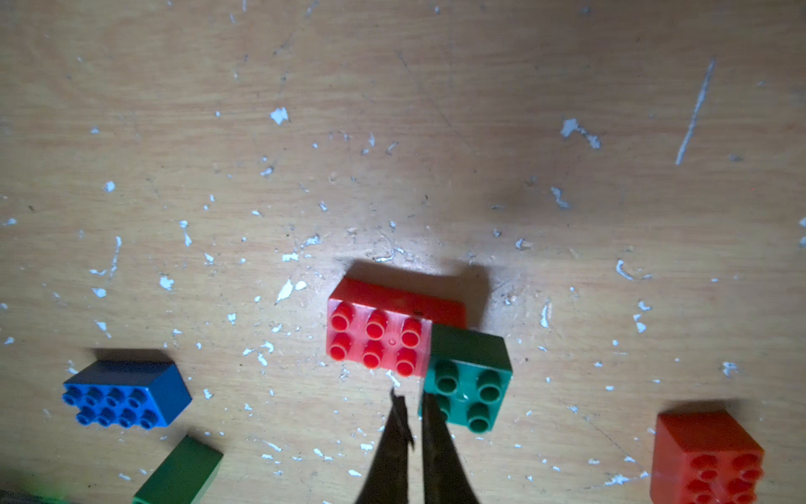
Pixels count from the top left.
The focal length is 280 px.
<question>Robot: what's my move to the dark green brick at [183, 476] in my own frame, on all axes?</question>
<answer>Left by 15.5cm, down by 12.7cm and forward by 4.4cm.</answer>
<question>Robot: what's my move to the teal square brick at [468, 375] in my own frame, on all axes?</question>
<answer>Right by 2.1cm, up by 0.5cm and forward by 1.0cm.</answer>
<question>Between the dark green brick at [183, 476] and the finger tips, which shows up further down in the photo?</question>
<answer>The dark green brick at [183, 476].</answer>
